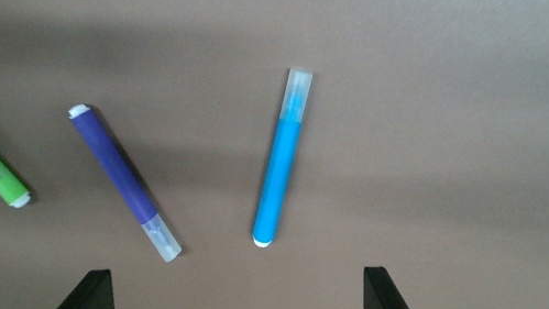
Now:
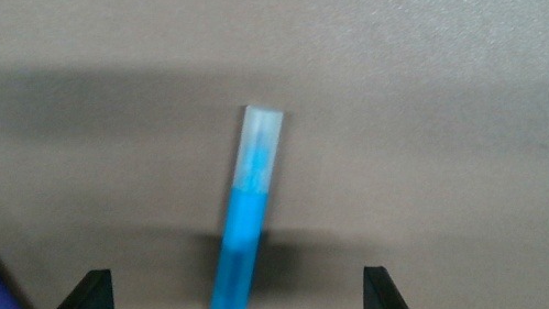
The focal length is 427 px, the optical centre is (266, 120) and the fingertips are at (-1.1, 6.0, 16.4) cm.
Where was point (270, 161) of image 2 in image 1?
[304, 103]
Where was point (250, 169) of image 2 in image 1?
[291, 108]
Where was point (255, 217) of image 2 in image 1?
[292, 139]
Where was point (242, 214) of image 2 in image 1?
[285, 137]
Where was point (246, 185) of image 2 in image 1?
[288, 117]
